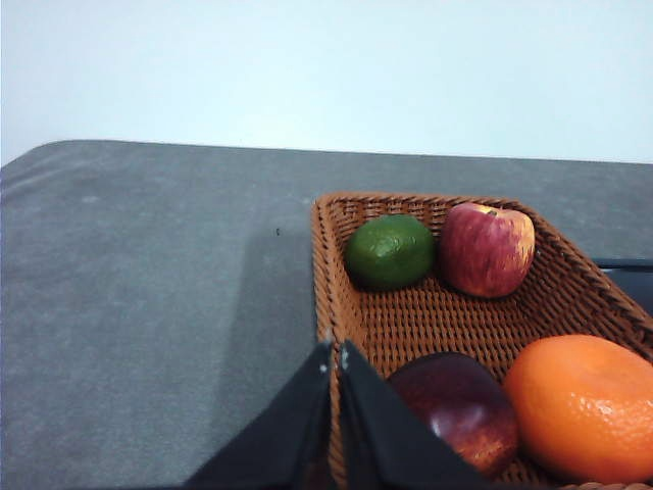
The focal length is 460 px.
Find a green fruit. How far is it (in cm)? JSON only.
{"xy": [390, 252], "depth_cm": 34.2}
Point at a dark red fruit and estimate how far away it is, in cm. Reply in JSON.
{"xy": [459, 405], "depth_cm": 19.9}
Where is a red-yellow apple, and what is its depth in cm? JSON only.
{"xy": [487, 248], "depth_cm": 33.6}
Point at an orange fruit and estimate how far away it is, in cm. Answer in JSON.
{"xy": [582, 405], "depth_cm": 20.7}
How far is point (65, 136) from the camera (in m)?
0.701
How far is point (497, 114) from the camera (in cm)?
73.3
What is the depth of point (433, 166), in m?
0.704
